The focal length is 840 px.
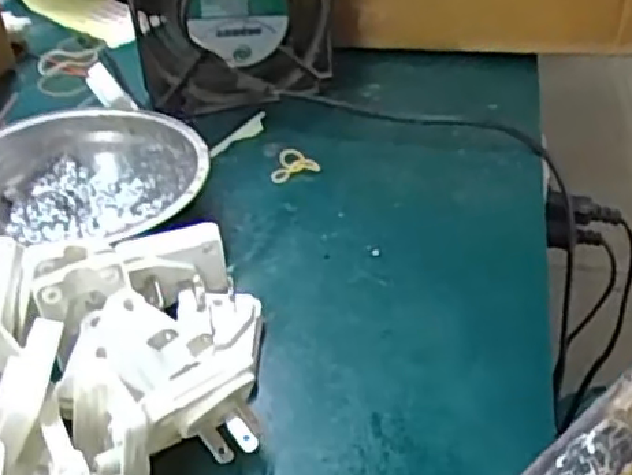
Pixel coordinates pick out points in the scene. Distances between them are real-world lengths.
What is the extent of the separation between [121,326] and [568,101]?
57.04 inches

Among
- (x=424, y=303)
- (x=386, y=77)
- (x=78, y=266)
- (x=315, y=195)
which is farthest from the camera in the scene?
(x=386, y=77)

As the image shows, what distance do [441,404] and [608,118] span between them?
151.4cm

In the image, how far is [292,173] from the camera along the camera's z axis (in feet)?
1.577

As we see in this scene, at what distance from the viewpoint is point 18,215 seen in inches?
17.49

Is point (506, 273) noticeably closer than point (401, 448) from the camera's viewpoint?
No

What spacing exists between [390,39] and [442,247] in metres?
0.223

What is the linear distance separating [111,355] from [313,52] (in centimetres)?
28.5

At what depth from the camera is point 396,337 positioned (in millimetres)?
378

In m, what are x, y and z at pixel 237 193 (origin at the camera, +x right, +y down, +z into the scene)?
(-0.044, -0.024, 0.470)

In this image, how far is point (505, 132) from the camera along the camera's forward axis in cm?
49.6

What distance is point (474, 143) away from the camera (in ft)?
1.627

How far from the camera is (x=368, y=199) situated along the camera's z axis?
0.461 metres

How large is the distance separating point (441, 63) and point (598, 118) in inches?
47.86

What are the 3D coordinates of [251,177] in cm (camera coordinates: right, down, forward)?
(-3.7, -3.4, 48.4)

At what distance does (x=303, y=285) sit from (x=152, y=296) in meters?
0.074

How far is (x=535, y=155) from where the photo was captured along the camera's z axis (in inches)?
19.35

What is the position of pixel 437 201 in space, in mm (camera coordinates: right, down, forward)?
(66, -19, 459)

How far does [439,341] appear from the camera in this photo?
14.79 inches

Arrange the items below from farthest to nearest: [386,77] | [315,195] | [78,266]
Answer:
1. [386,77]
2. [315,195]
3. [78,266]

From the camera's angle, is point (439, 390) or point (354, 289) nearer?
point (439, 390)

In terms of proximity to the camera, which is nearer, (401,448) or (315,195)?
(401,448)

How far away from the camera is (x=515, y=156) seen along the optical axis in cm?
49.0
